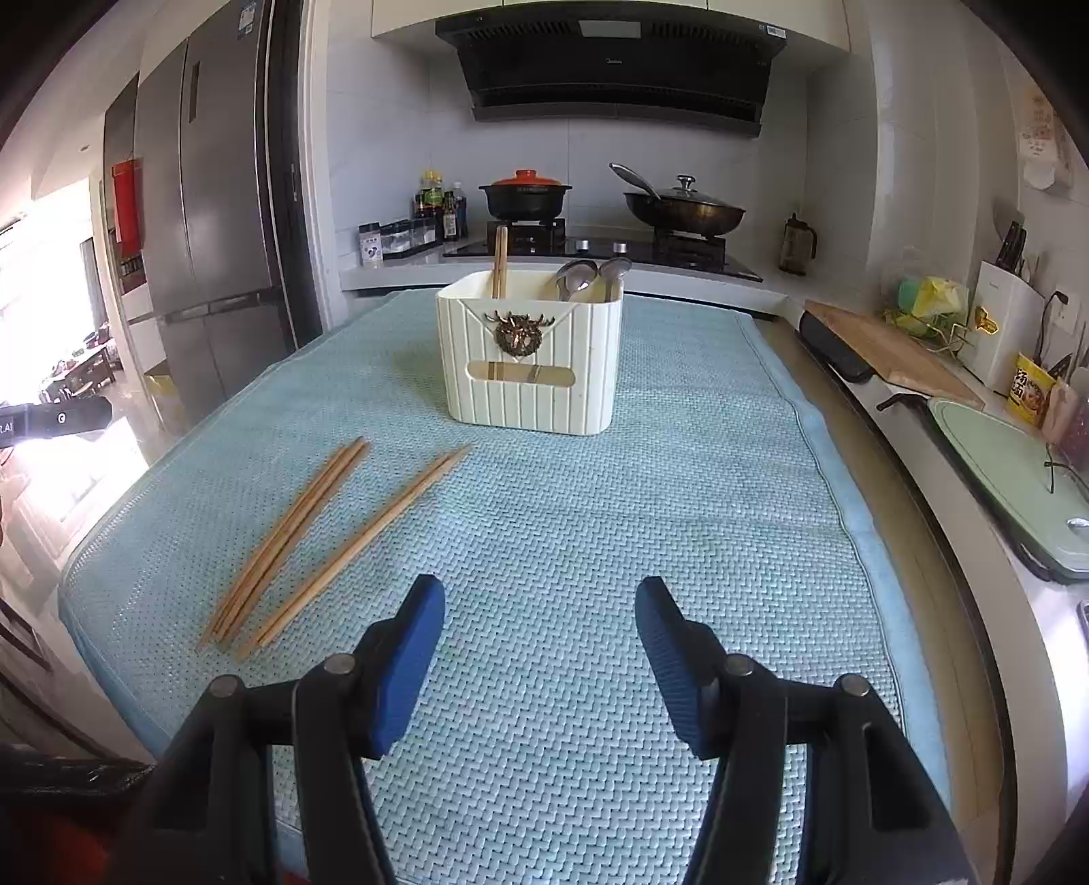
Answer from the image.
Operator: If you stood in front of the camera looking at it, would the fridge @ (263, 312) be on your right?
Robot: Yes.
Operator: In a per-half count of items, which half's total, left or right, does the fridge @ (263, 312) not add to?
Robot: Right.
